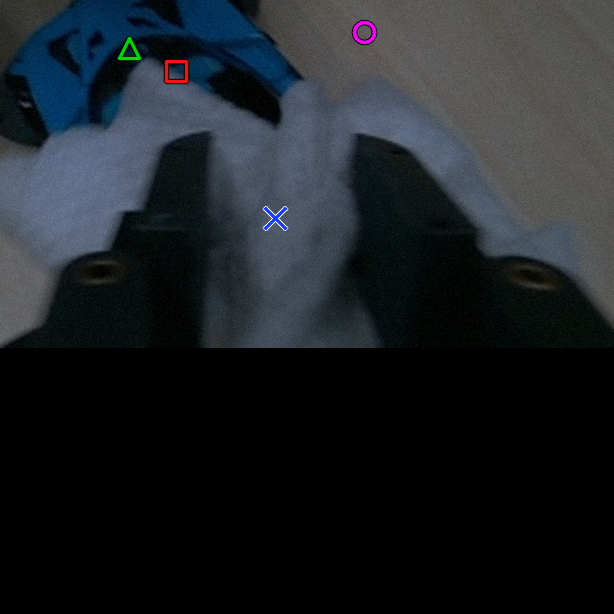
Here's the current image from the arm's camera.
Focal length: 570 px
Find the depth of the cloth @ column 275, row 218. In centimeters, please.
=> 9.6
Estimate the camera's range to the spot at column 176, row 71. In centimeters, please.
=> 14.4
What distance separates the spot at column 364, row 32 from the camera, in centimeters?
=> 18.6
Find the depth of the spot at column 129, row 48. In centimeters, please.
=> 14.4
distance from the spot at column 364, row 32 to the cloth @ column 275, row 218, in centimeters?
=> 10.7
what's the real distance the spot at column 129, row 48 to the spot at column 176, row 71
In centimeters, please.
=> 1.5
